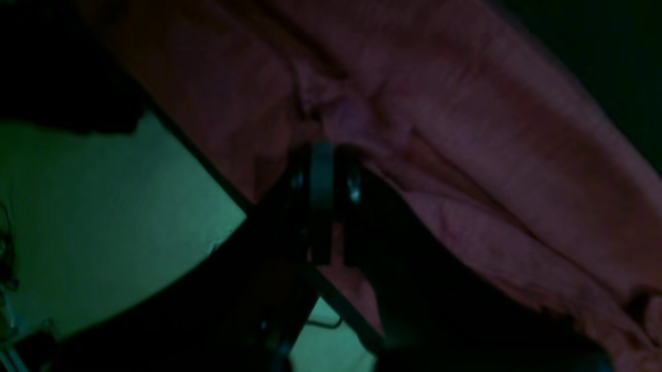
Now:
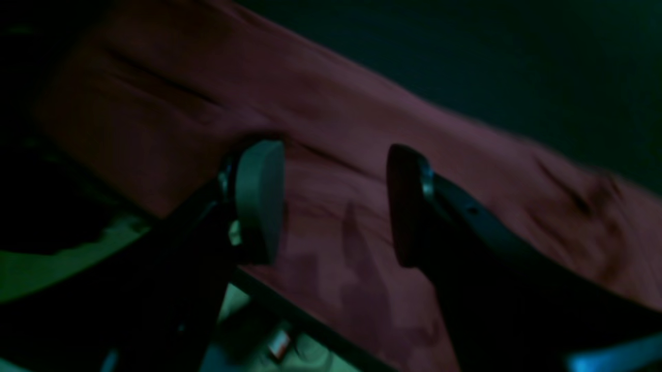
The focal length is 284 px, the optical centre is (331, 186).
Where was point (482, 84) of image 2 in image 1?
out of view
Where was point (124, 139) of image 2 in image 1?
[177, 67]
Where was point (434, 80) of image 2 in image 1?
[623, 95]
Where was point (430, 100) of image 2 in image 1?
[606, 122]
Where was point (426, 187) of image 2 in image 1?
on the gripper
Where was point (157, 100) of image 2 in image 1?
[225, 21]
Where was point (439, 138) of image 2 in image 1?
[601, 181]
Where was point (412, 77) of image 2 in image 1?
[593, 81]
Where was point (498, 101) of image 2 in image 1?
out of view
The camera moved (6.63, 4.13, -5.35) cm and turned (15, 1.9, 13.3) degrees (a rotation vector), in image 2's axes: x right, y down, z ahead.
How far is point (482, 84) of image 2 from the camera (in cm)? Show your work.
In image 1: out of view, so can't triangulate
Depth by eye: about 22.5 cm
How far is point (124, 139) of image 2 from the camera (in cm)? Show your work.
In image 1: (177, 67)
Lens distortion: small
Corrected for the turn = (177, 67) rotated by (-15, -1.9, -13.3) degrees = (159, 183)
Shift in y = 183 - 139 = 44 px
Pixels from centre = 183 - 186 = -3 px
Depth = (focal length * move down - pixels from centre * move ahead) / shift = (284 * 4.13 - (-3) * (-5.35)) / 44 = (1172.92 - 16.05) / 44 = 1156.87 / 44 = 26.3 cm
